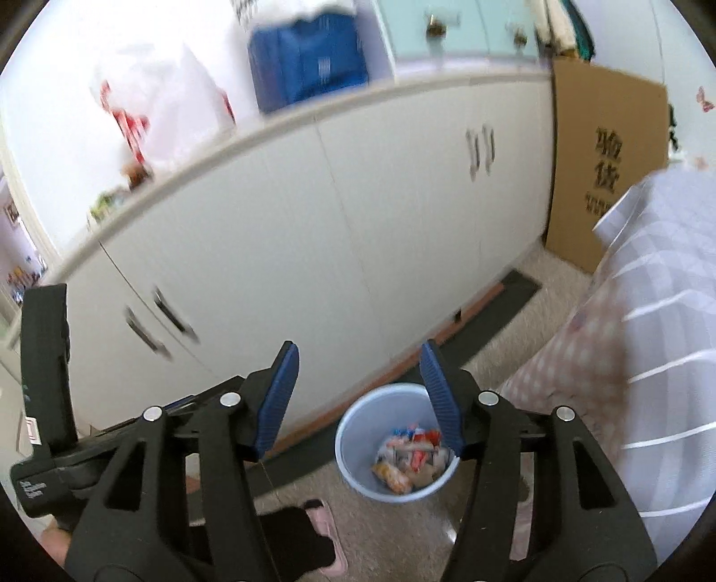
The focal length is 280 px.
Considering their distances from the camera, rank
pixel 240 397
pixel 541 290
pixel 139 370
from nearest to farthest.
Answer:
pixel 240 397, pixel 139 370, pixel 541 290

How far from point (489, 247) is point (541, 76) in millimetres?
625

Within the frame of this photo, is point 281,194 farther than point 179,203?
Yes

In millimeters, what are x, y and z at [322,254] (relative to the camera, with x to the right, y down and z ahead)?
(-67, -37, 491)

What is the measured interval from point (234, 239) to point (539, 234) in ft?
3.785

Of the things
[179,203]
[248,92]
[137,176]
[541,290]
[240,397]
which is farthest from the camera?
[541,290]

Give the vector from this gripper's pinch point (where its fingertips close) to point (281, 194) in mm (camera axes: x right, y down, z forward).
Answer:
(-122, -160, 268)

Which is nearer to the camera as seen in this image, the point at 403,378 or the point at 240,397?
the point at 240,397

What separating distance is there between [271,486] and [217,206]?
78.5cm

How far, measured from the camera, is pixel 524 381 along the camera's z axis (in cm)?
24.3

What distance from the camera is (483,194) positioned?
2.150ft

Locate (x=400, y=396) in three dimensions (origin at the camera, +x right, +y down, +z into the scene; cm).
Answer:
(8.5, 25.8, 54.4)

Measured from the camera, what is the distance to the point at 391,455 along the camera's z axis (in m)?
0.597

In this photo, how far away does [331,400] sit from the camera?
2.426ft

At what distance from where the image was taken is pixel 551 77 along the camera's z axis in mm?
589

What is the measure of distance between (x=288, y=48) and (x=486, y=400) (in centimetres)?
60.2

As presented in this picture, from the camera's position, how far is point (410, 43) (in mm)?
448

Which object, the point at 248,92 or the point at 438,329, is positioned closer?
the point at 248,92

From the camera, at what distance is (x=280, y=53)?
0.398 metres

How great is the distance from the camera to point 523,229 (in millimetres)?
881

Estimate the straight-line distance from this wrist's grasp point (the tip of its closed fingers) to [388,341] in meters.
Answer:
0.627

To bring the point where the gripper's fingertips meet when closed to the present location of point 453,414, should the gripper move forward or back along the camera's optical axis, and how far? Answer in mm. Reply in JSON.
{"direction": "back", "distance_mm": 55}

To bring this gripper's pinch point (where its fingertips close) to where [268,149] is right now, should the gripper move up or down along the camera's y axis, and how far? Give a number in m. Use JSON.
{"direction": "up", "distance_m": 0.217}

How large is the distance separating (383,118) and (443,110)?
5.94 inches

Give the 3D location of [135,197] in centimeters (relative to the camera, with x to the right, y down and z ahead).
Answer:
(-32.1, -11.1, 28.4)

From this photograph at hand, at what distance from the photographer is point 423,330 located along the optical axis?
31.75 inches

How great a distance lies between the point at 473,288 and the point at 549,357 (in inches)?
27.16
